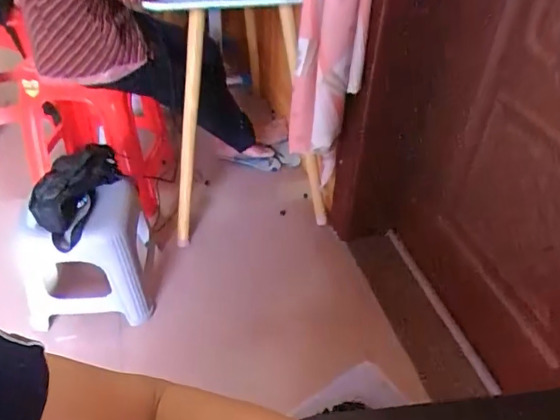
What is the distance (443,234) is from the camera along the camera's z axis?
4.889ft

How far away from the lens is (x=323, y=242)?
5.585 feet

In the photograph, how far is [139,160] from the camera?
1.509 m

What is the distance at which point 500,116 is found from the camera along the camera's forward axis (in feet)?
3.758

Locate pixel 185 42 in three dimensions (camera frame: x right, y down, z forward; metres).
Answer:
(-0.228, -0.404, 1.187)

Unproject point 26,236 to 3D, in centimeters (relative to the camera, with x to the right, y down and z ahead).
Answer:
(-97.3, 10.2, 188.6)

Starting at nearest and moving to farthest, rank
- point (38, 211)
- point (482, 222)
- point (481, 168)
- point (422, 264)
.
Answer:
point (38, 211), point (481, 168), point (482, 222), point (422, 264)

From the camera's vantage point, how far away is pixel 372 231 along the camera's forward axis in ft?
5.315

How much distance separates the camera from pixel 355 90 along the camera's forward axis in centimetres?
120.5

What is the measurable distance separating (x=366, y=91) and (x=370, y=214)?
52.5cm

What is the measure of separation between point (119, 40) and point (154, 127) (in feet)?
1.695

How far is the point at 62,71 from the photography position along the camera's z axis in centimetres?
126.3

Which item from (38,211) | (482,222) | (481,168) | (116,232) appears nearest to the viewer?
(38,211)

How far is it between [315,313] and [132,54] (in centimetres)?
98.1

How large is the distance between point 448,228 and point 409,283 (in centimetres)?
23.6

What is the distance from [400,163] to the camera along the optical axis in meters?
1.420

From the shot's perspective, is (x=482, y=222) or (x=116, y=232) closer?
(x=116, y=232)

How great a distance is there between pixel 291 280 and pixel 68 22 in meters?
1.049

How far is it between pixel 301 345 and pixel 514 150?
0.916 metres

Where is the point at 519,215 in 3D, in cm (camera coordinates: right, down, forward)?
(65.1, 1.4, 133.4)

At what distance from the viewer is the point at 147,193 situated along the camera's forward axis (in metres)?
1.523

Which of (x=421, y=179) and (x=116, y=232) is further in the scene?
(x=421, y=179)

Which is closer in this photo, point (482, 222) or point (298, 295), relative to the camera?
point (482, 222)
